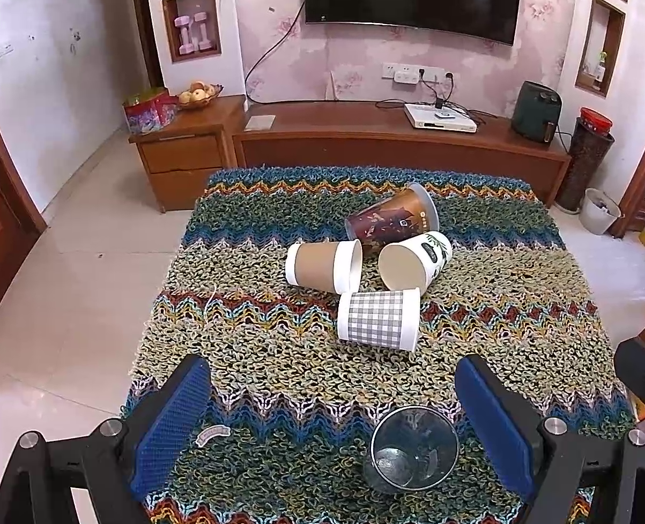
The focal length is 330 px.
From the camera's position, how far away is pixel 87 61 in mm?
1738

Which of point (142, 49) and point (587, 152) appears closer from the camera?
point (587, 152)

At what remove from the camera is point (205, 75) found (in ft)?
4.808

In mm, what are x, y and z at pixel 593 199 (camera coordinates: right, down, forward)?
(1652, -397, 1489)

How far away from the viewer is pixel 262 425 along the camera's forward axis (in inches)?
12.42

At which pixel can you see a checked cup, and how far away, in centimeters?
[378,320], 33.5 centimeters

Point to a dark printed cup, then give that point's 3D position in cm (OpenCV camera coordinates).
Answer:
(393, 218), at (9.5, -5.9, 43.4)

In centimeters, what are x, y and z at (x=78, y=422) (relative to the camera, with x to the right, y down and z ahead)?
(-91.4, 58.9, 86.8)

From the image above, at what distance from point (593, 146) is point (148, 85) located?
3.727 meters

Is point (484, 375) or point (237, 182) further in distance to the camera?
point (237, 182)

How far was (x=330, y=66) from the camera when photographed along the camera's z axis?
1.542 metres

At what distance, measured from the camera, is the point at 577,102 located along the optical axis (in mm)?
1376

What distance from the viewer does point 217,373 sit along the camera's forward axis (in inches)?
13.99

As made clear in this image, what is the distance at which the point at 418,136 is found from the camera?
1403 mm

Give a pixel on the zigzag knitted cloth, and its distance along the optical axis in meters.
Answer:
[275, 381], 0.349 meters

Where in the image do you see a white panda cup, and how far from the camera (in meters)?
(414,261), 0.373 meters

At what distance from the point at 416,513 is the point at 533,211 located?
556 millimetres

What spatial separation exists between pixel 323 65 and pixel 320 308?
5.193 feet

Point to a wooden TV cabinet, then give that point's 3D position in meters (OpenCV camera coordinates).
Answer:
(382,146), at (0.275, -0.536, 1.442)

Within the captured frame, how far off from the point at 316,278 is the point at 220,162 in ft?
3.992

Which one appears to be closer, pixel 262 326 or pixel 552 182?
pixel 262 326

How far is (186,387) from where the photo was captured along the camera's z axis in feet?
0.305

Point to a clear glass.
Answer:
(413, 448)
